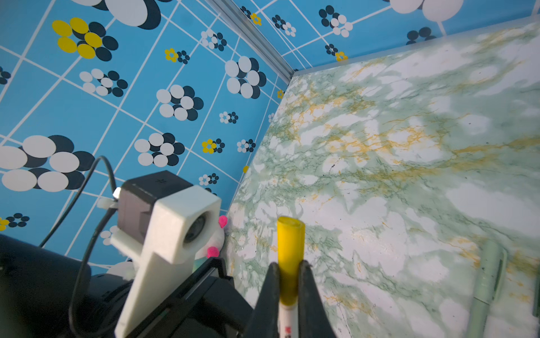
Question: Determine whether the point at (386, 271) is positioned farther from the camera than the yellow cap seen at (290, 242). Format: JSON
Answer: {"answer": true}

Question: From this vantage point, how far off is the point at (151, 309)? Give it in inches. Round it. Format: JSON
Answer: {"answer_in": 5}

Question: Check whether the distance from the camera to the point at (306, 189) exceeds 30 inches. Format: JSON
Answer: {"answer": false}

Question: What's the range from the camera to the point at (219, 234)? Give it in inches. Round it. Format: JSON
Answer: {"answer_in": 21}

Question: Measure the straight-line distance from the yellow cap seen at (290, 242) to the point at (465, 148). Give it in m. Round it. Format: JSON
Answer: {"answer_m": 0.30}

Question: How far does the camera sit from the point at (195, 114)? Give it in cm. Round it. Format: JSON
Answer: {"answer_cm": 58}

